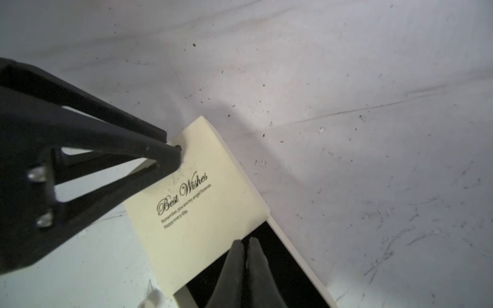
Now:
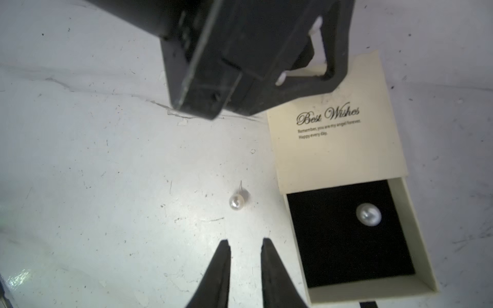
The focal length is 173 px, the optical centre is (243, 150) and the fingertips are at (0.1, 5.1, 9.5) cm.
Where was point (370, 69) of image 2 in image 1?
[202, 133]
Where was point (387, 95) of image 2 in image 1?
[224, 149]
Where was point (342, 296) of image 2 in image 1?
out of view
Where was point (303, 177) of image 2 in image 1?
[180, 269]
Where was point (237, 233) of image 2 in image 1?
out of view
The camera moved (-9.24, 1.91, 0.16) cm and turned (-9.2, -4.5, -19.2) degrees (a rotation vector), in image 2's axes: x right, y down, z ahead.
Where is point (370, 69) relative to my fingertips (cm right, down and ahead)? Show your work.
In image 1: (202, 133)
Lens distortion: small
With the camera's turn undone = (202, 133) rotated by (9.2, 4.5, 19.2) degrees = (227, 94)
Shift in x = 227 − 370 = -143 px
Pixels from centre = 227 − 243 = -16 px
Depth = (focal length × move right − pixels from centre × move ahead) / shift = (173 × (-9.24) − (-16) × 0.16) / (-143) = (-1598.52 − (-2.56)) / (-143) = -1595.96 / (-143) = 11.2 cm
Right of the camera ≈ 8.3 cm
Down from the camera ≈ -4.9 cm
From the fingertips = (right, down, depth) − fingertips = (8.3, -4.9, 11.2) − (0.1, 5.1, 9.5) = (8.2, -10.0, 1.7) cm
Would closing now pinch that exact spot? no
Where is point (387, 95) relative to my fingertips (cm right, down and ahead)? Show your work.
In image 1: (224, 149)
Lens distortion: small
With the camera's turn undone = (224, 149) rotated by (9.2, 4.5, 19.2) degrees = (243, 118)
Shift in x = 243 − 387 = -144 px
Pixels from centre = 243 − 243 = 0 px
Depth = (focal length × move right − pixels from centre × move ahead) / shift = (173 × (-9.24) − 0 × 0.16) / (-144) = (-1598.52 − 0) / (-144) = -1598.52 / (-144) = 11.1 cm
Right of the camera ≈ 9.3 cm
Down from the camera ≈ -3.3 cm
From the fingertips = (right, down, depth) − fingertips = (9.3, -3.3, 11.1) − (0.1, 5.1, 9.5) = (9.2, -8.4, 1.6) cm
Would closing now pinch that exact spot? no
